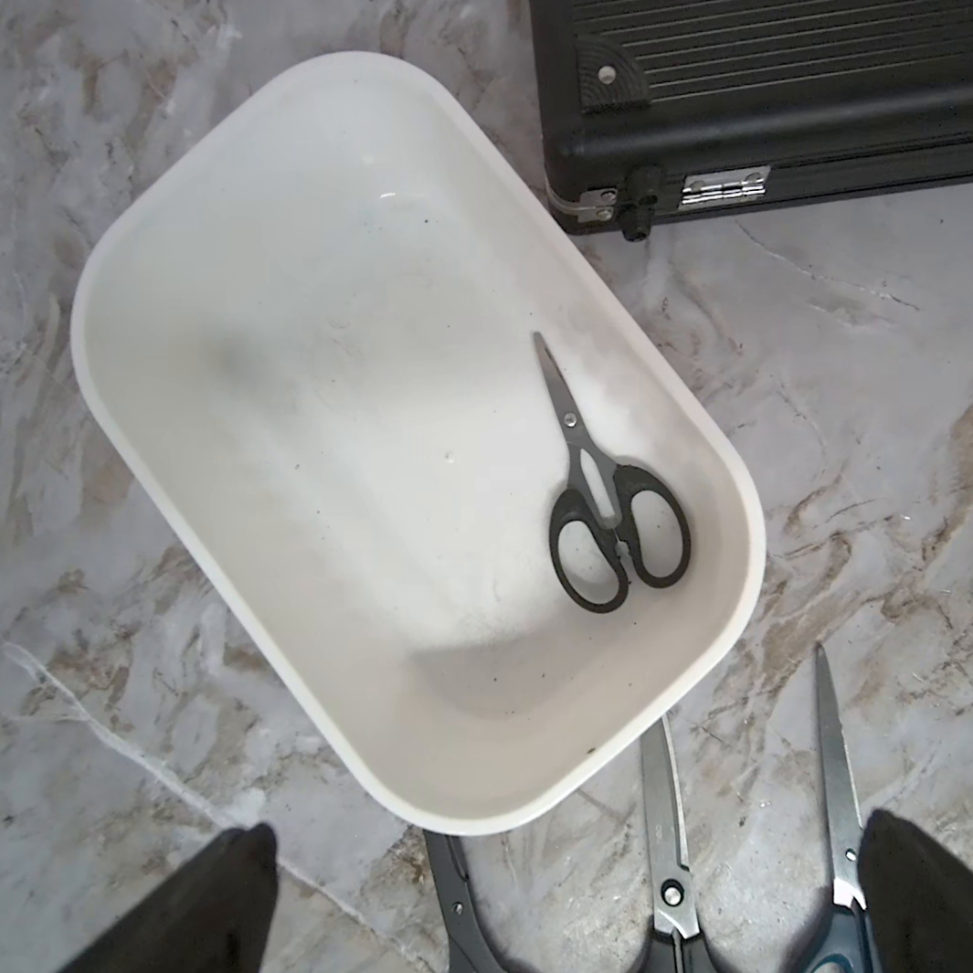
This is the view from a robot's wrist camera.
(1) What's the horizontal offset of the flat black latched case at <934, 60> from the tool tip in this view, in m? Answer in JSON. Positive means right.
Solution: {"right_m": 0.12}
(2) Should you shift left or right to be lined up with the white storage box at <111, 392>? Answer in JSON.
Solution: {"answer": "left"}
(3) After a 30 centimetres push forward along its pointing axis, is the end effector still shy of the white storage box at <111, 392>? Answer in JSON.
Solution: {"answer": false}
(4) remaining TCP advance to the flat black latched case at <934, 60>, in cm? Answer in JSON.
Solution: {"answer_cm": 19}
